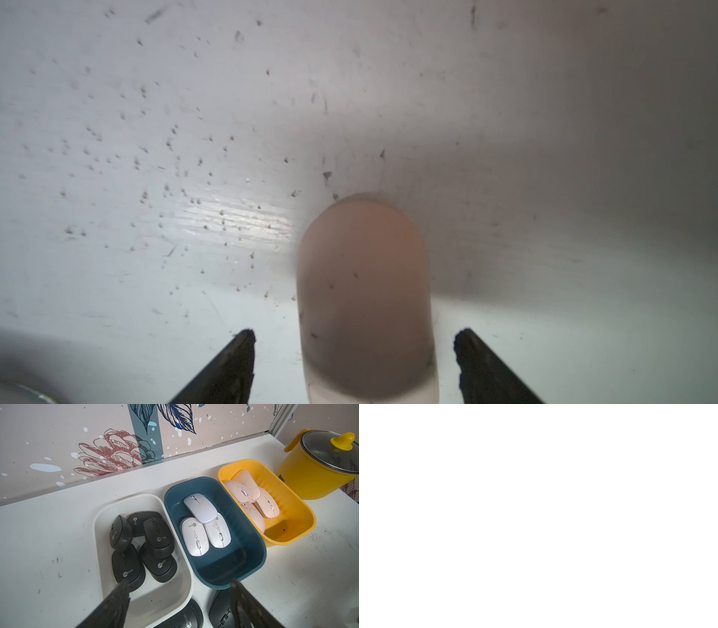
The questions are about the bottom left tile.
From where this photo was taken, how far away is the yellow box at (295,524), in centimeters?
34.2cm

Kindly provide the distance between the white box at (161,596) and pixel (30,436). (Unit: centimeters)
48.6cm

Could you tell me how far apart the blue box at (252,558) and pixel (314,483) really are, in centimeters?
28.5cm

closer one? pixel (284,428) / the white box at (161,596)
the white box at (161,596)

